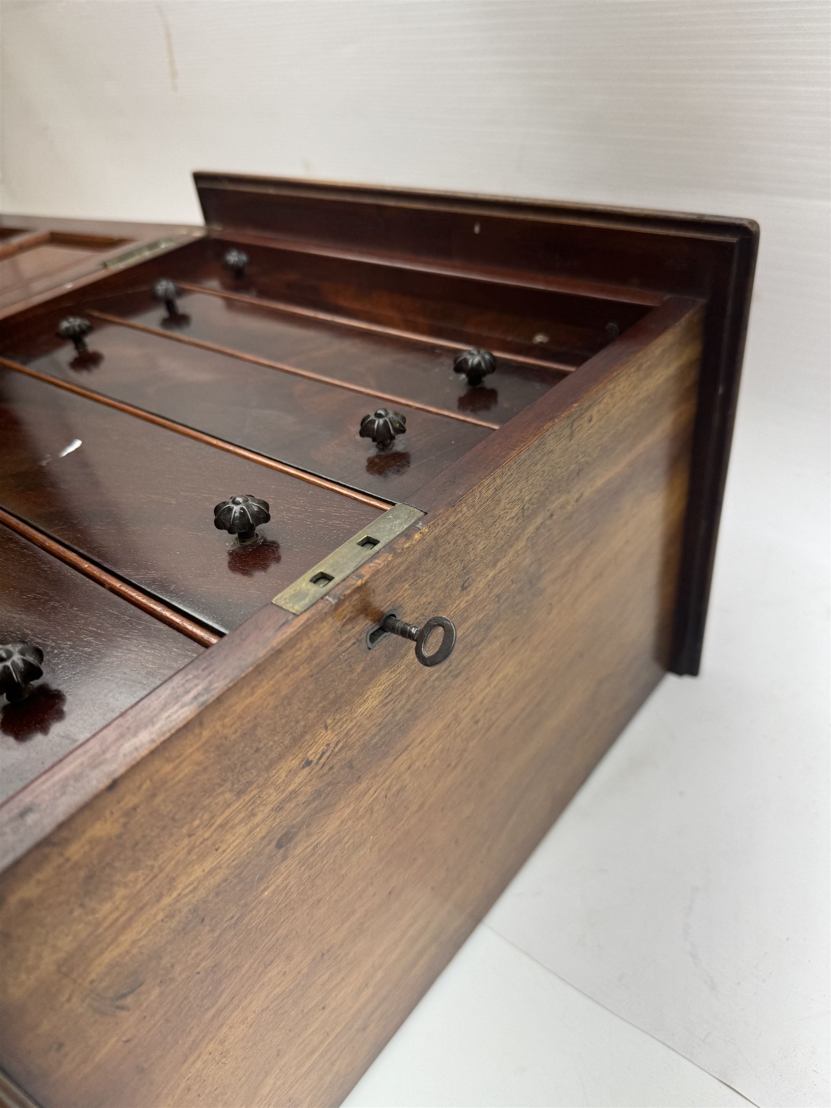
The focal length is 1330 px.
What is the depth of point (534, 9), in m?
0.648
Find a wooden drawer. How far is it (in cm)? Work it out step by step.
Pixel: (344, 352)
Opposite edges: (98, 302), (546, 391)
Size in pixels = √((546 - 98)² + (391 - 302)²) = 457 px
Actual size ≈ 20.8 cm
Distance from the camera = focal length · actual size / size in pixels = 1330 · 20.8 / 457 = 60.5 cm
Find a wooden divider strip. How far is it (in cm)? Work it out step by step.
Pixel: (289, 369)
Opposite edges: (87, 313), (499, 425)
Size in pixels = √((499 - 87)² + (425 - 313)²) = 427 px
Actual size ≈ 19.2 cm
Distance from the camera = focal length · actual size / size in pixels = 1330 · 19.2 / 427 = 59.8 cm
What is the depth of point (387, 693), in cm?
47.3
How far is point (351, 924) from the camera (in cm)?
49.9
